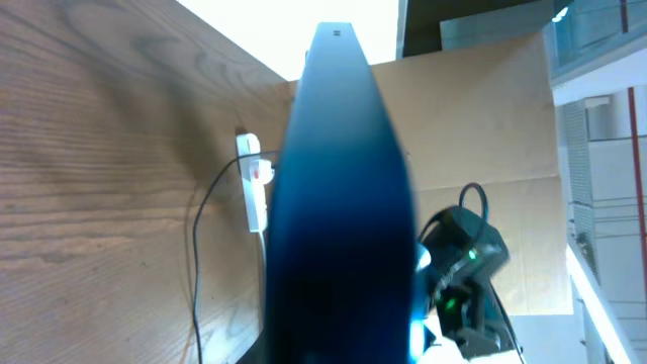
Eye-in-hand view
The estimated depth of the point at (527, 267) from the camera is 95.6 centimeters.
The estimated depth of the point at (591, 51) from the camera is 253.4 centimeters.
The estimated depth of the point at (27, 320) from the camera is 26.8 centimeters.
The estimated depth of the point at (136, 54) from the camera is 42.4 centimeters.
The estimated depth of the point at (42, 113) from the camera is 29.8 centimeters.
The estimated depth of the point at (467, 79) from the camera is 94.1 centimeters.
